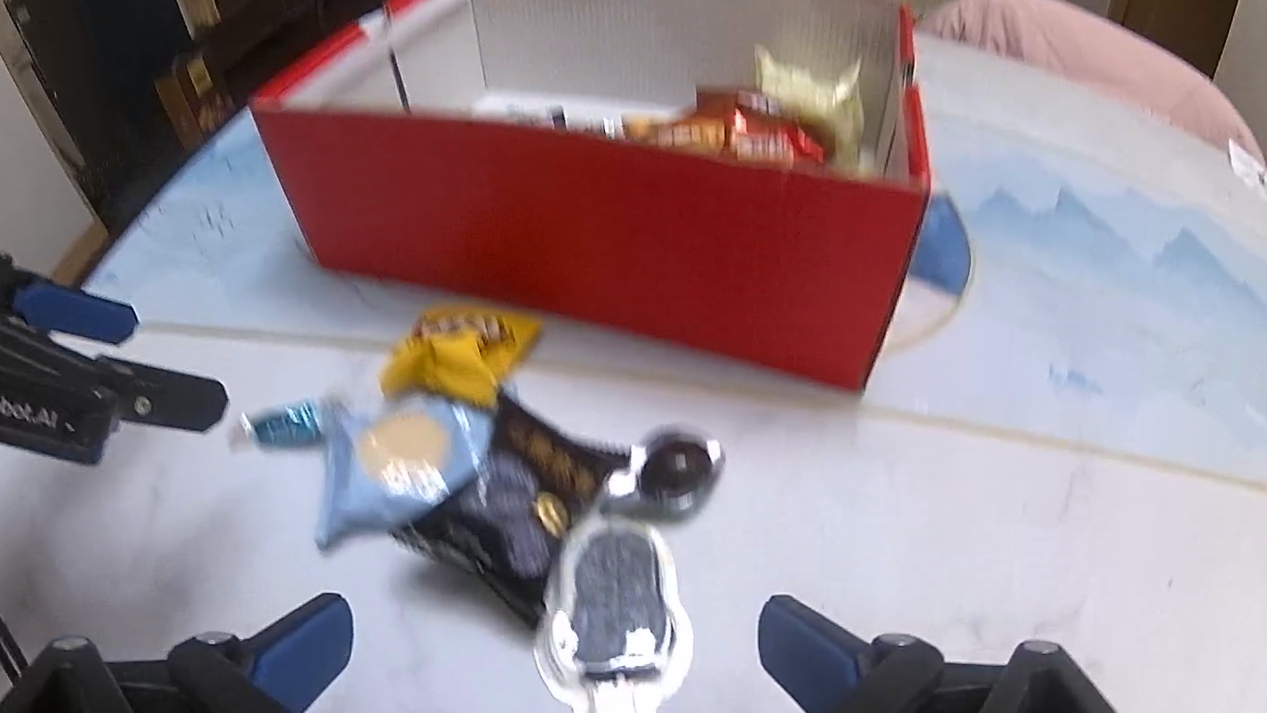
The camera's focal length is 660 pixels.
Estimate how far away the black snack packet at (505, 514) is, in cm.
22.9
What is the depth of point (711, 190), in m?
0.201
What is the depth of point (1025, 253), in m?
0.302
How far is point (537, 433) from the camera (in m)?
0.233
